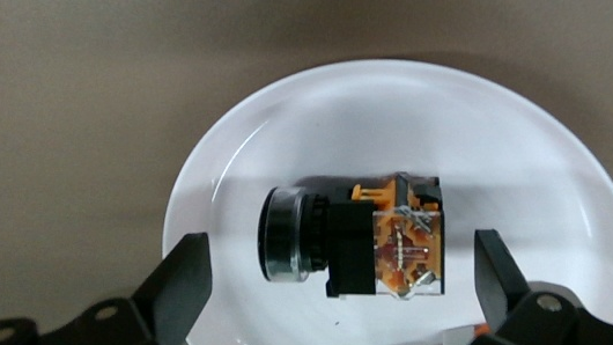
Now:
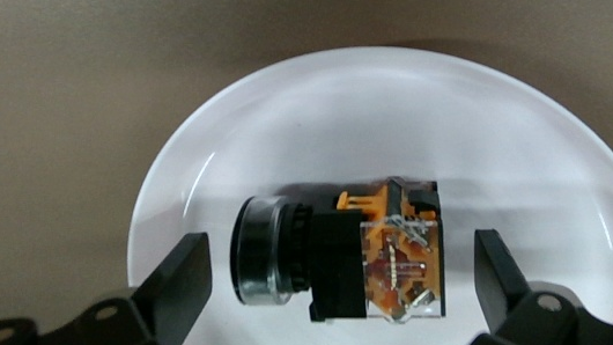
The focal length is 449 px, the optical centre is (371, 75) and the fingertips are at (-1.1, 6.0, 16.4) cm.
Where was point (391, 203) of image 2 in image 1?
[399, 195]
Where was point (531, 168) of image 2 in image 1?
[522, 166]
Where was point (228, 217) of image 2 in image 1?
[254, 204]
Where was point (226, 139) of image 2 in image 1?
[252, 135]
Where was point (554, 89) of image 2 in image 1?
[544, 99]
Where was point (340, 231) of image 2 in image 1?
[354, 219]
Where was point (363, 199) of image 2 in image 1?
[374, 191]
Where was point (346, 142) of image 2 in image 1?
[359, 141]
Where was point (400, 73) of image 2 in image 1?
[407, 81]
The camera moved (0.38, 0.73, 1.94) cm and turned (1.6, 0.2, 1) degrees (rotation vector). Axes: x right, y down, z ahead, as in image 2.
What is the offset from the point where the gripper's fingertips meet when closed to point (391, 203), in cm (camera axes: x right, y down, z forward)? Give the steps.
Same point in image 1: (399, 195)
Lens distortion: small
With the camera's turn undone = (399, 195) rotated by (-1.6, -0.2, -1) degrees = (400, 208)
Disparity in x = 400 − 391 = 9 px, too small to triangulate
Estimated depth ≈ 14.6 cm
Right of the camera = (x − centre x) × depth ÷ focal length = (391 − 371) × 14.6 ÷ 449 = 0.7 cm
Down from the camera = (y − centre y) × depth ÷ focal length = (203 − 75) × 14.6 ÷ 449 = 4.2 cm
Offset = (right, down, depth) − fingertips = (0.7, 4.2, 14.6) − (-1.1, 6.0, 16.4) = (1.8, -1.8, -1.8) cm
Between the fingers? no
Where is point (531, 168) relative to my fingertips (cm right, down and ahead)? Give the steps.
Same point in image 1: (522, 166)
Lens distortion: small
With the camera's turn undone = (522, 166) rotated by (-1.6, -0.2, -1) degrees = (523, 176)
Disparity in x = 523 − 531 = -8 px, too small to triangulate
Estimated depth ≈ 14.9 cm
Right of the camera = (x − centre x) × depth ÷ focal length = (531 − 371) × 14.9 ÷ 449 = 5.3 cm
Down from the camera = (y − centre y) × depth ÷ focal length = (168 − 75) × 14.9 ÷ 449 = 3.1 cm
Offset = (right, down, depth) − fingertips = (5.3, 3.1, 14.9) − (-1.1, 6.0, 16.4) = (6.4, -2.9, -1.5) cm
Between the fingers? no
